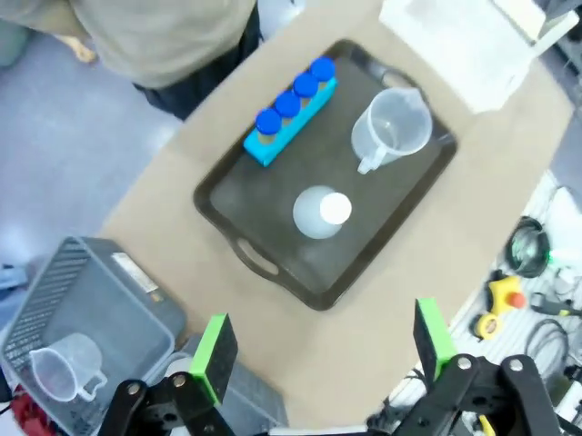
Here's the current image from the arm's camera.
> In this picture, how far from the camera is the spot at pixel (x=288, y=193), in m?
It's about 0.533 m away.
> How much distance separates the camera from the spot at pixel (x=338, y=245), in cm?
Its depth is about 54.0 cm.
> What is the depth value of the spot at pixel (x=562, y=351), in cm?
Roughly 72.9 cm.
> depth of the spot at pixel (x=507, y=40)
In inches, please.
It's 20.6 in away.
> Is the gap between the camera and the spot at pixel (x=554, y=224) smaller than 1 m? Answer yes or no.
yes
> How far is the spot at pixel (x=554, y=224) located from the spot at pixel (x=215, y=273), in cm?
Best guess: 84.4 cm.
